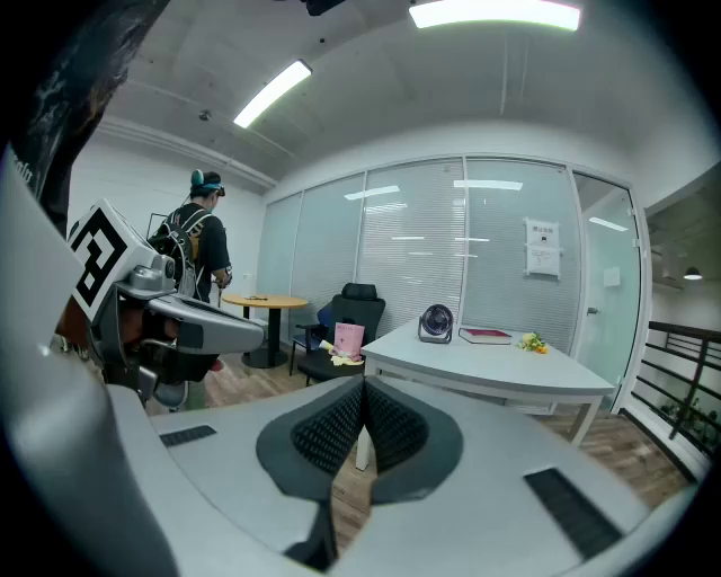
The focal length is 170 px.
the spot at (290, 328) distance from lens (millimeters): 2461
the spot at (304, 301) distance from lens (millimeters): 2051
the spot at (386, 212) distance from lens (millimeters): 1719
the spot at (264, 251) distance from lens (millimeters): 2882
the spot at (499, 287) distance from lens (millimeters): 1216
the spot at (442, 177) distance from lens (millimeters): 1429
